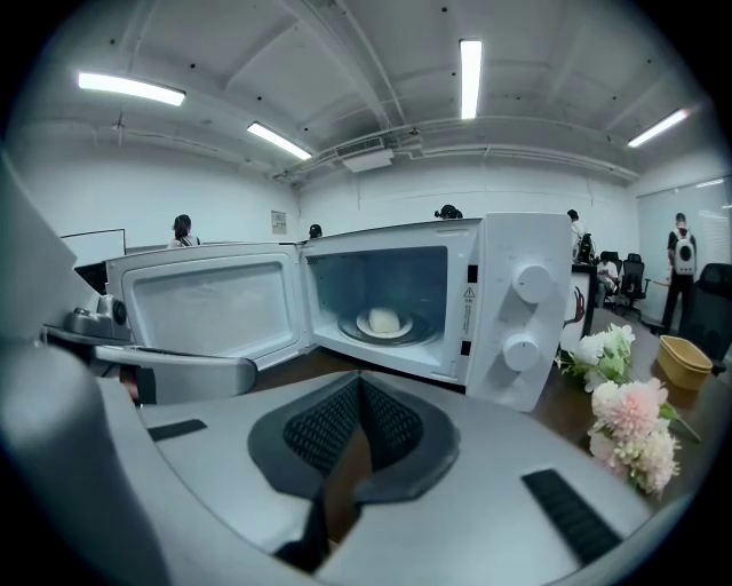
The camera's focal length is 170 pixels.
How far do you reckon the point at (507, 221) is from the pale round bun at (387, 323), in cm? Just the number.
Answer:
27.0
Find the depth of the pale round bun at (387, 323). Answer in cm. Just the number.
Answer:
35.0
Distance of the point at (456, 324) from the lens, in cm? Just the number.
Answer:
22.1
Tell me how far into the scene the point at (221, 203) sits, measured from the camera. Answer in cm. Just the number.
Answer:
249.8
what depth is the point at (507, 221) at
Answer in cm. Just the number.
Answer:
14.1
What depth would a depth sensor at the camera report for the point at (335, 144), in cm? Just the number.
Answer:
286.8
